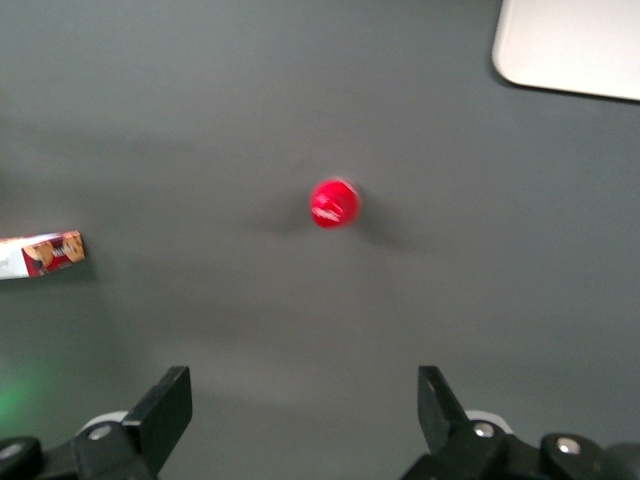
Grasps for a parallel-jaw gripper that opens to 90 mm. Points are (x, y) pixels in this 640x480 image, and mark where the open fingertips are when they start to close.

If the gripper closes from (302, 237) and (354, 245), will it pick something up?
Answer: No

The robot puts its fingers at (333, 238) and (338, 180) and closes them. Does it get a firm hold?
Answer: Yes

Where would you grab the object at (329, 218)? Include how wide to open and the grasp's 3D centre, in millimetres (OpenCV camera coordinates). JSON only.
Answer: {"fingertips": [[305, 203], [359, 209]], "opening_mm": 61, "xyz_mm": [9, -39, 438]}

